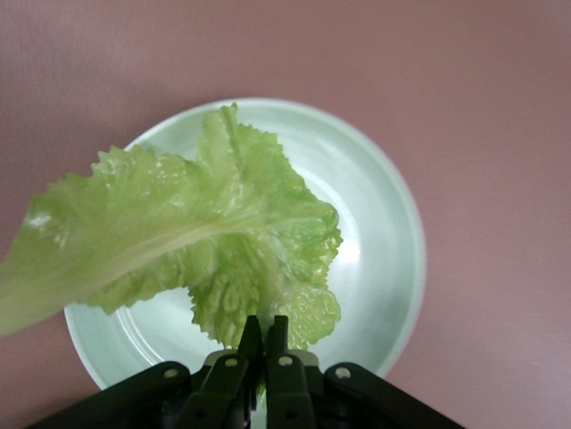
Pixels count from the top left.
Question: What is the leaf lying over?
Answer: The leaf is lying over the round plate.

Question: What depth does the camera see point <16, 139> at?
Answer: The camera is 18 cm from point <16, 139>.

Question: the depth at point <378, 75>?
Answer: Its depth is about 22 cm.

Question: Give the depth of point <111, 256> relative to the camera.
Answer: That's 14 cm.

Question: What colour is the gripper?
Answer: Black

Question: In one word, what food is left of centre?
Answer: Lettuce

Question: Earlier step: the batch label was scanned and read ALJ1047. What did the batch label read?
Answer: ALJ1047

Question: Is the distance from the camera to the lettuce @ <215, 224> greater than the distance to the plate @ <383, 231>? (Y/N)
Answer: N

